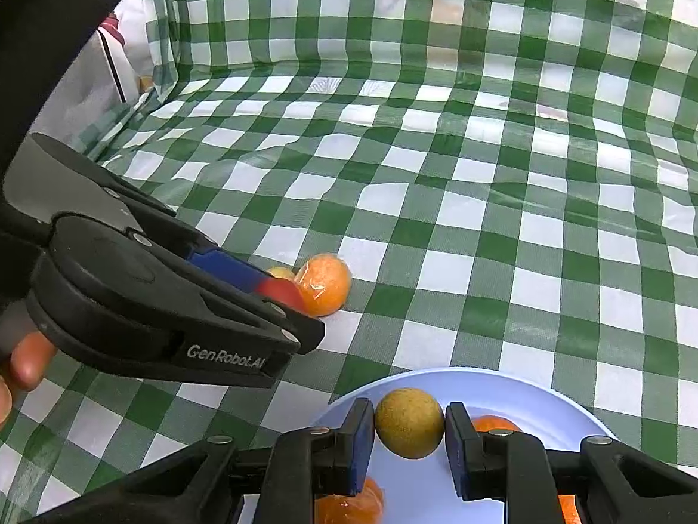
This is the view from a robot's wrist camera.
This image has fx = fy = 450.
direct distance the orange fruit at [323, 280]–the dull yellow-green round fruit at [408, 417]: 149 mm
gripper opening for the dull yellow-green round fruit at [408, 417]: 24 mm
estimated depth of the dull yellow-green round fruit at [408, 417]: 136 mm
